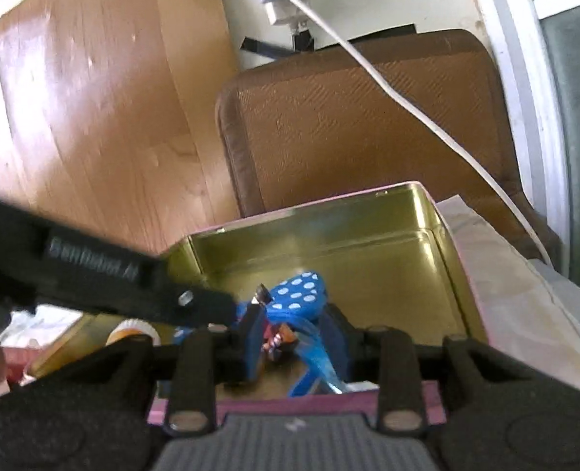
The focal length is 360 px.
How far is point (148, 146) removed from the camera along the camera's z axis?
464 millimetres

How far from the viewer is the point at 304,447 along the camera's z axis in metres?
0.05

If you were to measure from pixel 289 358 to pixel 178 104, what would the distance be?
1.144ft

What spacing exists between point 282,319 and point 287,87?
273 mm

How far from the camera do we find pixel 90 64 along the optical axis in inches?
16.65

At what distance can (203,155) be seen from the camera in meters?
0.47

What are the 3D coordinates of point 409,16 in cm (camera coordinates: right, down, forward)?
(15.3, -28.1, 38.9)

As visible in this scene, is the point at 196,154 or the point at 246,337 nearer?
the point at 246,337

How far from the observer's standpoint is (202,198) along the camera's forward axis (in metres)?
0.49

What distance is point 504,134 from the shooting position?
1.328ft

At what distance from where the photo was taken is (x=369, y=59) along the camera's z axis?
388 mm

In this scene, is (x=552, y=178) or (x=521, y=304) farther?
(x=552, y=178)

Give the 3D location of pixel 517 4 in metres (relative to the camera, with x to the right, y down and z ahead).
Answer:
(0.253, -0.257, 0.284)

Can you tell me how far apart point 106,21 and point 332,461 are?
55.9 centimetres

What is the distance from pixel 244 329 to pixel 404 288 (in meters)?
0.24

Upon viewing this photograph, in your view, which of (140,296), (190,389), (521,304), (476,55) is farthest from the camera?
(476,55)

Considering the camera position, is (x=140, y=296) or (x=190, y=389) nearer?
(x=190, y=389)

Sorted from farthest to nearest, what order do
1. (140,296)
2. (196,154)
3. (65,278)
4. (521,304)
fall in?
(196,154) → (521,304) → (140,296) → (65,278)

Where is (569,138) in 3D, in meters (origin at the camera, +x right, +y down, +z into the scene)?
(0.309, -0.107, 0.304)

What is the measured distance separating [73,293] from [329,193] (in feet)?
1.22

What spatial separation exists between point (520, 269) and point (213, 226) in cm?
35.5

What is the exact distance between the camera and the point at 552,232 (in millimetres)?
361

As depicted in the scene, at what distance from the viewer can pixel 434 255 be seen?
34.5cm
